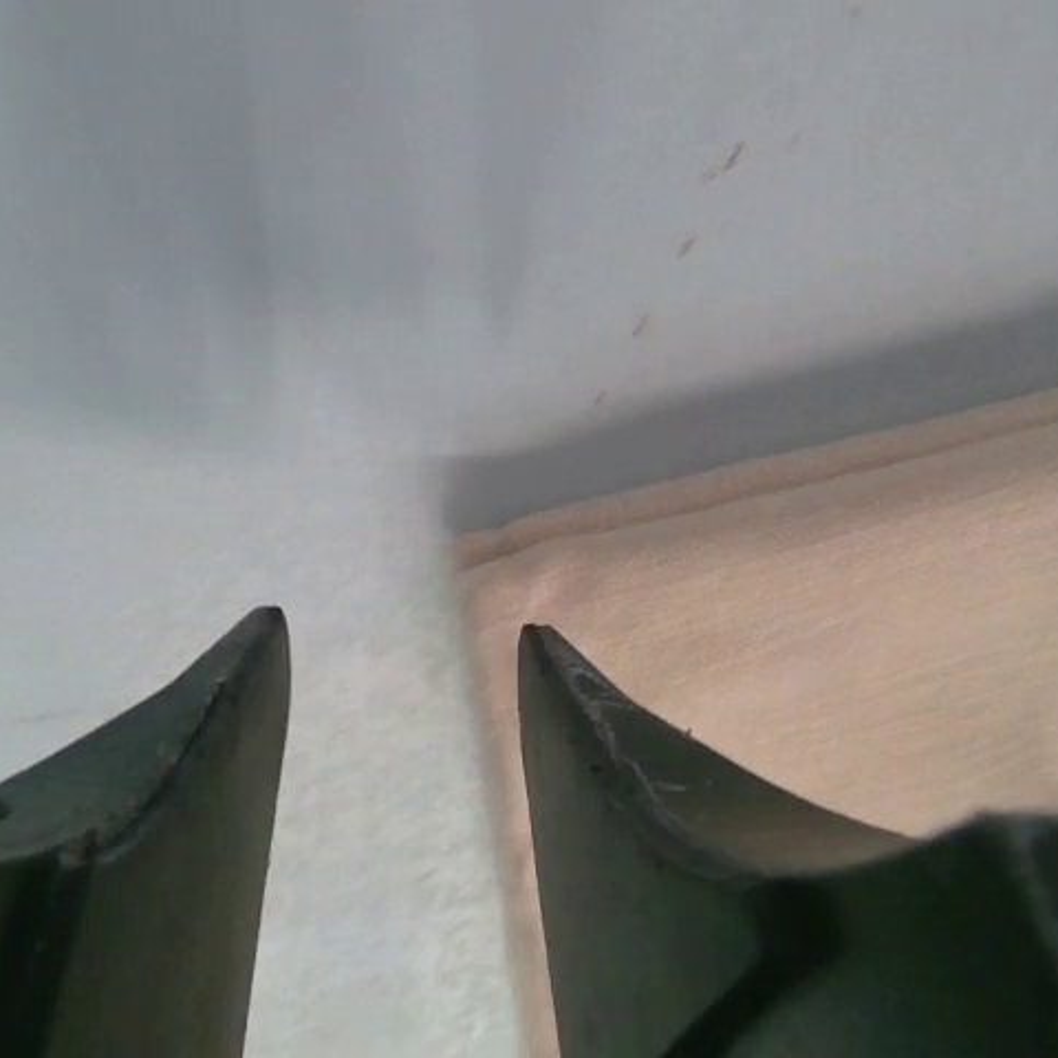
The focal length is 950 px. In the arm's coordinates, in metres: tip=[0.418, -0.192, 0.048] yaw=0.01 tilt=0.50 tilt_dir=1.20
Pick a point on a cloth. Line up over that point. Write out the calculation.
Cloth: at (984, 607)
Spot straight below the gripper: (364, 557)
Gap right in the image ≈ 0.142 m
Gap up in the image ≈ -0.026 m
Image right, in the arm's axes = (cos(yaw), sin(yaw)) = (cos(0.01), sin(0.01)) = (1.000, 0.010)
Image up, in the arm's axes = (-sin(yaw), cos(yaw)) = (-0.010, 1.000)
Move = gap right × image right + gap up × image up = 0.142 × (1.000, 0.010) + (-0.026) × (-0.010, 1.000) = (0.142, -0.025) m
New position = tip + move = (0.418, -0.192) + (0.142, -0.025) = (0.560, -0.217) m
Length of the move = √(0.142² + (-0.025)²) = 0.144 m
Lined up before moving (within 0.02 m)? 0.144 ≥ 0.02, so no
